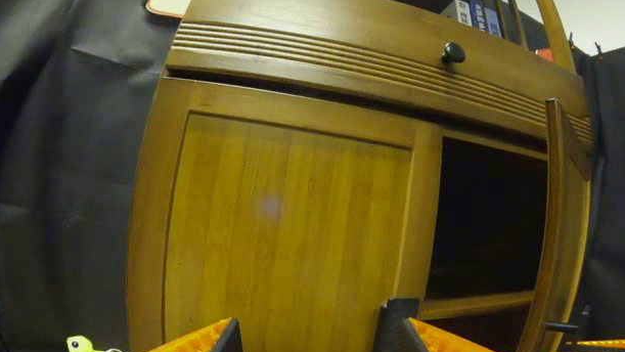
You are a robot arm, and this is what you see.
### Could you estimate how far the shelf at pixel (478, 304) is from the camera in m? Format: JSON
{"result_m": 0.316}

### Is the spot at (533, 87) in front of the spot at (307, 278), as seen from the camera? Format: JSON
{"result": false}

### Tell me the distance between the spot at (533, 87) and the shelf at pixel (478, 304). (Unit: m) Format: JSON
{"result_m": 0.322}

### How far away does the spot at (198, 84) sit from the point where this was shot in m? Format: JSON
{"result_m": 0.272}

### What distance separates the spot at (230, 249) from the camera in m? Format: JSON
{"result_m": 0.269}

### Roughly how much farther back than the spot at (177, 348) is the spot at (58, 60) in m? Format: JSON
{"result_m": 0.367}

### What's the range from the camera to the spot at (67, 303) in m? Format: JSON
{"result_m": 0.522}

